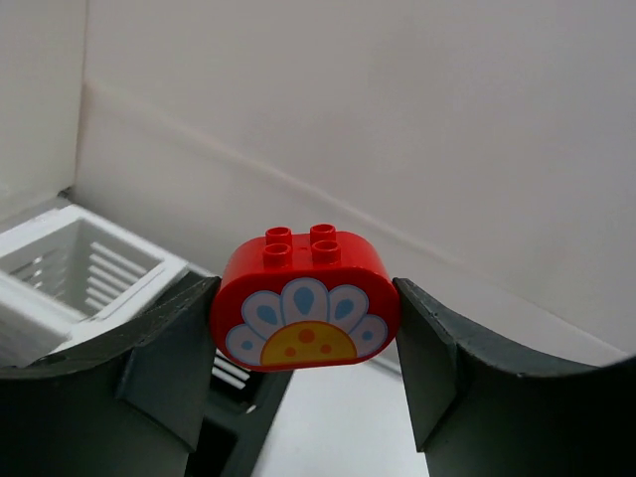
| the large red lego - width | 5.7 centimeters. |
| distance camera to the large red lego | 12.1 centimeters. |
